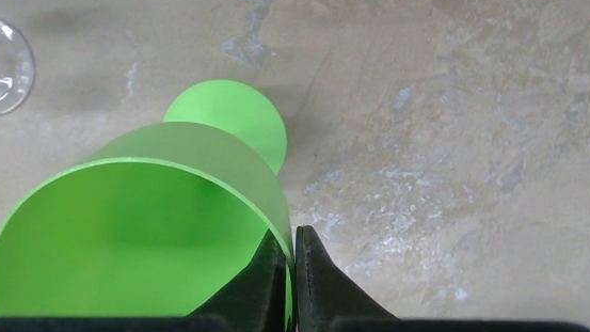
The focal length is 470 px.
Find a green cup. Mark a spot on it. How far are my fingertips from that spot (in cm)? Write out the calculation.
Where the fingertips would meet: at (291, 235), depth ~ 15.0 cm
Green cup: at (136, 233), depth ~ 16.5 cm
Ahead = object depth - fingertip depth = 16.5 - 15.0 = 1.5 cm
Right of the fingertips ~ -5.6 cm
Down from the fingertips ~ 0.1 cm
Straight-line distance = sqrt(ahead**2 + right**2 + down**2) = sqrt(1.5**2 + (-5.6)**2 + 0.1**2) = 5.8 cm
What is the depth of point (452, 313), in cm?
34.4
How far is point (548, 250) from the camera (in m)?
0.336
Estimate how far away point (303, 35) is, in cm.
31.6
